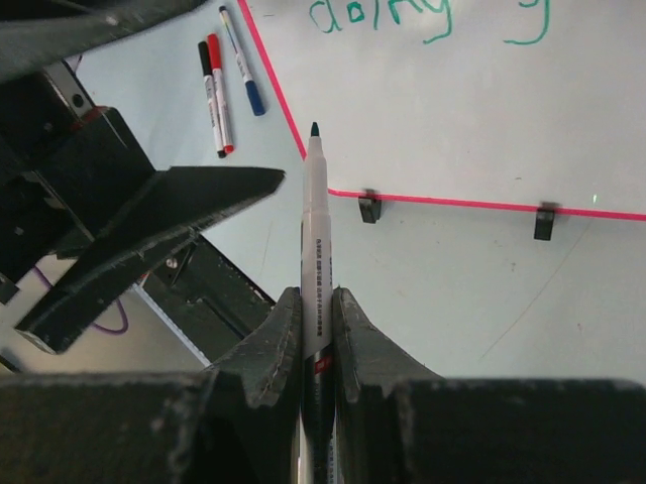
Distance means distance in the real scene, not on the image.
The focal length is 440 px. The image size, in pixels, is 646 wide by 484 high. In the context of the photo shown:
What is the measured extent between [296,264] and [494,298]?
209 millimetres

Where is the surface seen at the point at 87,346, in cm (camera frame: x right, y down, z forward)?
(-36.9, 16.4, 67.2)

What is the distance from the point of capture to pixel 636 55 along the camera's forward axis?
0.239 meters

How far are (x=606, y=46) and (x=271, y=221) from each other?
13.67 inches

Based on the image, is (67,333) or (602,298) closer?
(67,333)

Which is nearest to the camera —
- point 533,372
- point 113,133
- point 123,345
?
point 113,133

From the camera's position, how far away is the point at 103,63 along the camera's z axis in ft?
2.052

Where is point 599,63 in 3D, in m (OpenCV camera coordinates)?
(0.159, -0.104, 0.249)

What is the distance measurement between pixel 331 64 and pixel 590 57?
16.6cm

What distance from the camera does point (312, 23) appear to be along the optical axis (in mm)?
298

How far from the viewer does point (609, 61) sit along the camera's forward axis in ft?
0.808

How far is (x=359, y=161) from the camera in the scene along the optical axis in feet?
1.269

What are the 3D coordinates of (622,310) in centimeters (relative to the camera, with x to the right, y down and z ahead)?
(23.8, 5.4, 34.3)

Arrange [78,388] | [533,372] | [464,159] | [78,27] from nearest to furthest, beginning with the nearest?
[78,388], [78,27], [464,159], [533,372]

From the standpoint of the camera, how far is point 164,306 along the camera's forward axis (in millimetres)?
578

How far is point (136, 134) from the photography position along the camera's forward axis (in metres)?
0.597

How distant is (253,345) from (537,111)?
27.1cm

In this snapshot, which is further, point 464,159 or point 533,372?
point 533,372

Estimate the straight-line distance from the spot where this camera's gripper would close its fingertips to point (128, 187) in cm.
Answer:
12.3

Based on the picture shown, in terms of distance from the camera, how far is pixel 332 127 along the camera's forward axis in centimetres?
36.7

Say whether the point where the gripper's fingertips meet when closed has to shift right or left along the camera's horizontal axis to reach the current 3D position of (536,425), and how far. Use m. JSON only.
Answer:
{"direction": "right", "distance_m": 0.017}

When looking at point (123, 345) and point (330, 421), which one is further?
point (123, 345)

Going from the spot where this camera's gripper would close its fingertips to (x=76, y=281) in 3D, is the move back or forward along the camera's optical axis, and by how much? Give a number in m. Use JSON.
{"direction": "forward", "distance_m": 0.028}

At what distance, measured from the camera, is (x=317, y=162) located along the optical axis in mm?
153

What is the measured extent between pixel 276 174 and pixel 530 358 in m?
0.304

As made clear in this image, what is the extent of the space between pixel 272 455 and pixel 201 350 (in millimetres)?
525

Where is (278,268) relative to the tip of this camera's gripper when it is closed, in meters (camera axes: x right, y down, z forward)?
(-0.050, 0.013, 0.347)
